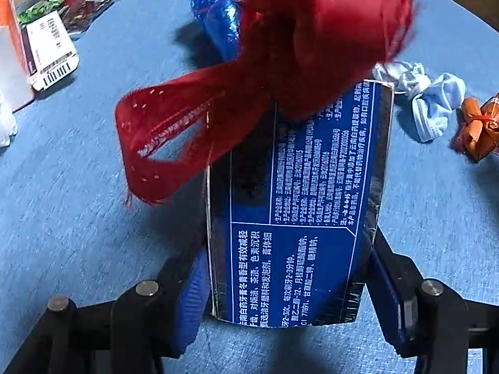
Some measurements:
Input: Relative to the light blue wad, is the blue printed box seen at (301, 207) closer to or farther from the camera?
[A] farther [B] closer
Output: B
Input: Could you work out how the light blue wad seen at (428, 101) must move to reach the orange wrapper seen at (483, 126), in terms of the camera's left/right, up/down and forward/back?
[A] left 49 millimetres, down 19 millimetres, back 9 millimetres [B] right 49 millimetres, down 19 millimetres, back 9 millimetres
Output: B
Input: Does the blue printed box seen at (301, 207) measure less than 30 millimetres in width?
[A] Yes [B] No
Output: B
